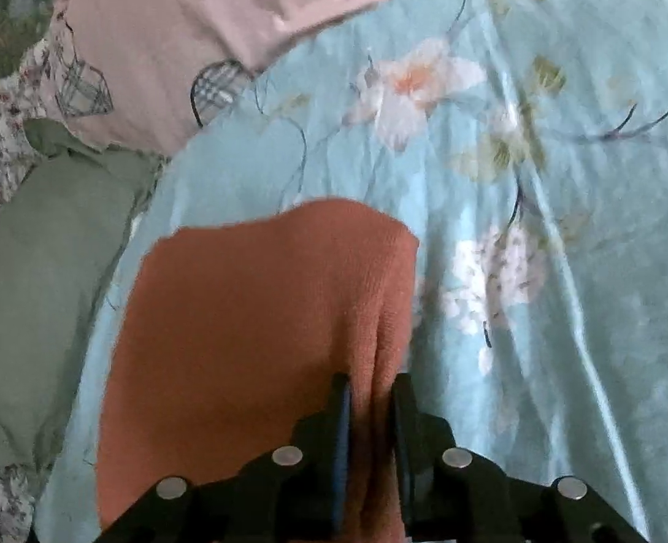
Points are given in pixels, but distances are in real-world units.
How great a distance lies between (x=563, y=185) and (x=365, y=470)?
0.140 meters

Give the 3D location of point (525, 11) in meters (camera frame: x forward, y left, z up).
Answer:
(0.190, -0.126, 0.183)

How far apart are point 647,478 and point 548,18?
25.0 centimetres

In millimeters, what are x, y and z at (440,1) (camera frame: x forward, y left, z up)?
(251, -84, 230)

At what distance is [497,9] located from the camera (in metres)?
0.210

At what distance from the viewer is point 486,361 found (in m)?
0.132

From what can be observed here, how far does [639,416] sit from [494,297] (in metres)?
0.078

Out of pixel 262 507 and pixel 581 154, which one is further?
pixel 581 154

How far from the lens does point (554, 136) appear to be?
15.1cm

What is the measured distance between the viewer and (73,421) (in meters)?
0.415

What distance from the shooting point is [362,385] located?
0.392ft

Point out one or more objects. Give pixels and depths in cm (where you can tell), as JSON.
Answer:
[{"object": "orange cloth", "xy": [262, 313], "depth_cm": 16.3}, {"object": "green cushion", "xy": [23, 307]}]

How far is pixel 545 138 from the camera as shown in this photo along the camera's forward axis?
6.08 inches

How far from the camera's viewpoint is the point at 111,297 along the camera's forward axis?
1.653 ft

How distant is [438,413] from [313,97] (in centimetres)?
28.7

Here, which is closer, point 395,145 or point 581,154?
point 581,154

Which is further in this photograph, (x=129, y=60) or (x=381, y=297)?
(x=129, y=60)

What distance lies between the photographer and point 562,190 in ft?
0.463
